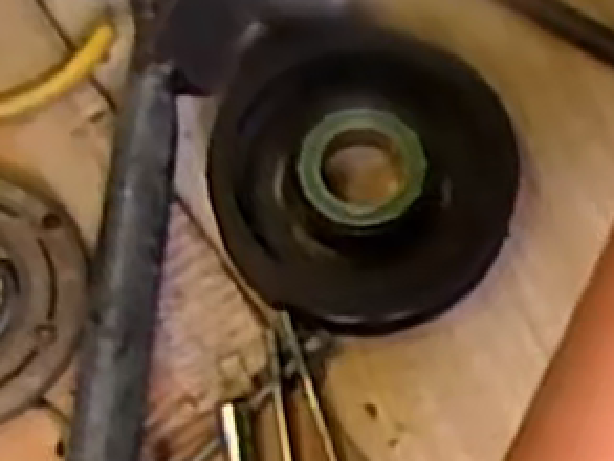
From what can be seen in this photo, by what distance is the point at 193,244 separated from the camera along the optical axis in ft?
1.802

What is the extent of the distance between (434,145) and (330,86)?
0.047 meters

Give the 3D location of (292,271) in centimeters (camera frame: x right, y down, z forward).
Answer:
(-0.5, 1.5, 55.2)

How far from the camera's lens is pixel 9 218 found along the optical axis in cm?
54.5

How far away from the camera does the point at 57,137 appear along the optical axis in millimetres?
563

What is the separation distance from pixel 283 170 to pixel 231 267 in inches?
2.07

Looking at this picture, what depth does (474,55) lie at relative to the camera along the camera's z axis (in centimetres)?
58.0

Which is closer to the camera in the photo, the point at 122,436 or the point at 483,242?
the point at 122,436

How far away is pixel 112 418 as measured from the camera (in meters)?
0.503

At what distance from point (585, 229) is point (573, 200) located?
12 millimetres

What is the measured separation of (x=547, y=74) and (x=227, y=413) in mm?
184

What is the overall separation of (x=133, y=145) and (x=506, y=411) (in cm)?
16.9

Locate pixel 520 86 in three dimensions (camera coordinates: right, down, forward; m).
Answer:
(0.085, -0.057, 0.574)

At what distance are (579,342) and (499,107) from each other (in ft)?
0.808

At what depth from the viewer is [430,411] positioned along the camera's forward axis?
541 millimetres

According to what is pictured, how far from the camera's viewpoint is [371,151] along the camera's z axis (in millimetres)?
569

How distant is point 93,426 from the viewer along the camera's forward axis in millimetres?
502

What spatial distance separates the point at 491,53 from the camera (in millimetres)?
580

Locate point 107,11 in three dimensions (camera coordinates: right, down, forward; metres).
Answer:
(-0.080, -0.088, 0.589)

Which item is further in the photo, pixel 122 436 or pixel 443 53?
pixel 443 53
